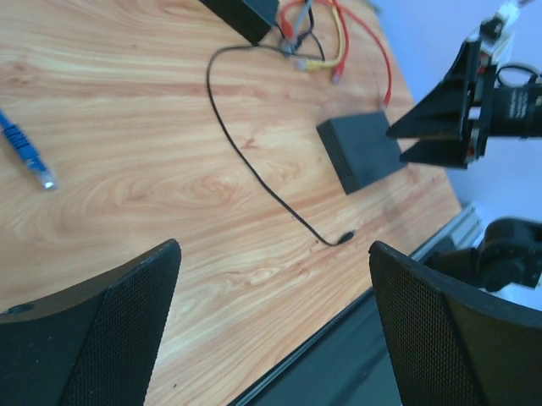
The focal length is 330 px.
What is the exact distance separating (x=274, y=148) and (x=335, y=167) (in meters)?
0.099

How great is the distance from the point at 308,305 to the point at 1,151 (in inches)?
10.77

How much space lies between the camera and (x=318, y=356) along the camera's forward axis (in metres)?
0.313

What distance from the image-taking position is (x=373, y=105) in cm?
56.9

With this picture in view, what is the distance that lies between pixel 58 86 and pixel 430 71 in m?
0.722

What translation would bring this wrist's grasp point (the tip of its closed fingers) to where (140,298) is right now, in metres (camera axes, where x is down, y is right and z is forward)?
(0.010, -0.043, -0.043)

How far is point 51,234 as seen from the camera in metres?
0.206

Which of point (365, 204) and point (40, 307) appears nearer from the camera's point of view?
point (40, 307)

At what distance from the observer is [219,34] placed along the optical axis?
1.210 feet

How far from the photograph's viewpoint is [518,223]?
43.2 centimetres

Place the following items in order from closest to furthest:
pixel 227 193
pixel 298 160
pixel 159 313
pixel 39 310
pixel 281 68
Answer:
pixel 39 310 < pixel 159 313 < pixel 227 193 < pixel 298 160 < pixel 281 68

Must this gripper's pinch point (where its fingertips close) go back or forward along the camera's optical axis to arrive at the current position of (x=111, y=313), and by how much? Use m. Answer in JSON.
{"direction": "back", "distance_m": 0.061}

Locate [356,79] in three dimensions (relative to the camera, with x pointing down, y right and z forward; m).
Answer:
(-0.215, 0.135, 0.559)

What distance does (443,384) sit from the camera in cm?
8.5

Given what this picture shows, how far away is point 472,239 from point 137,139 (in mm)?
662

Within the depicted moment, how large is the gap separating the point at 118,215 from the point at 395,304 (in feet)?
0.652

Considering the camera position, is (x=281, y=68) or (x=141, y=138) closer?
(x=141, y=138)

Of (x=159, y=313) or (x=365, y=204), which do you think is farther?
(x=365, y=204)

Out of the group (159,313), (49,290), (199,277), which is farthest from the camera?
(199,277)

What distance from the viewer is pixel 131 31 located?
294 mm

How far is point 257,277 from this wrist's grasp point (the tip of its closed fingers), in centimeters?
15.7

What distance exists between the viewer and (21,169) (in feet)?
0.678

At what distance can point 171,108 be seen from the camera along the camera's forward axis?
29.7cm

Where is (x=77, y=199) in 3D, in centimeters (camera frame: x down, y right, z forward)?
(-0.4, -13.5, 22.3)

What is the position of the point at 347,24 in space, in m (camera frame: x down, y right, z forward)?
(-0.335, 0.132, 0.607)

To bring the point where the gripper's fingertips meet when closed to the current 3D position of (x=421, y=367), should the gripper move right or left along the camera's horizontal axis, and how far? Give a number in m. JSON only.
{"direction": "right", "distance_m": 0.044}

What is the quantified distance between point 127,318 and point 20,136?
0.171 metres
